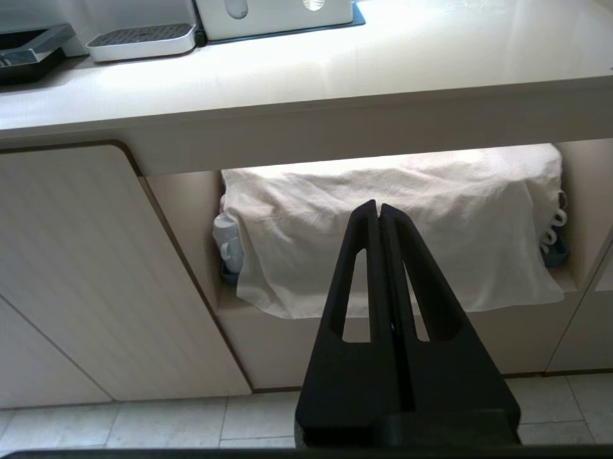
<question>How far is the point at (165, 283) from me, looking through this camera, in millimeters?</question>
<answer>846 mm from the camera.</answer>
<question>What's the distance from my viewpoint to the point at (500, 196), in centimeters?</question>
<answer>Around 81.0 cm.</answer>
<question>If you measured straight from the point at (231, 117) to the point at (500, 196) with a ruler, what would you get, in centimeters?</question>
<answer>It comes to 55.1 cm.</answer>
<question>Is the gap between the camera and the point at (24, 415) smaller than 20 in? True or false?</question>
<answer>false</answer>
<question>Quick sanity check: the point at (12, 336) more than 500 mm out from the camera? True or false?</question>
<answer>true</answer>
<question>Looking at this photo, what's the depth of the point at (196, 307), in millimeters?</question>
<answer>900 mm.</answer>
